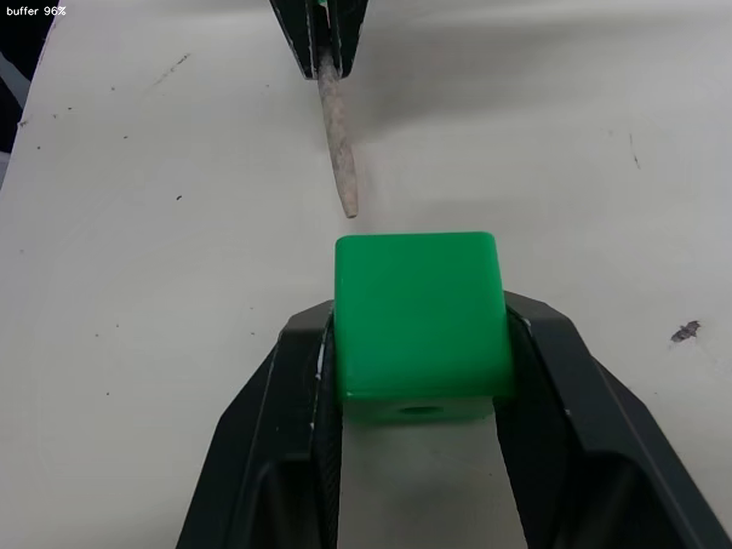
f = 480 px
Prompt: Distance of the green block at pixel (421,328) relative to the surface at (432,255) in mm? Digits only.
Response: 13

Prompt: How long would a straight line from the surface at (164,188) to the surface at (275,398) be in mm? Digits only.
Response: 83

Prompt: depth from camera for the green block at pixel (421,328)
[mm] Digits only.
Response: 75

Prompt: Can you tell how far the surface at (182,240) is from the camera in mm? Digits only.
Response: 117

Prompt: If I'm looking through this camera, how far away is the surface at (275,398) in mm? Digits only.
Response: 64

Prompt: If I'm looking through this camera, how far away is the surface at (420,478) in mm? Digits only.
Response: 88

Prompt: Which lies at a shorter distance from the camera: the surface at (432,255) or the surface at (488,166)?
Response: surface at (432,255)

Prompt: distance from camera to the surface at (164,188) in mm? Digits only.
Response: 124

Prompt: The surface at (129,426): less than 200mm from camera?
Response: Yes

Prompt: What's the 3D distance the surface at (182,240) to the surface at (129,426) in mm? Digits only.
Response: 44

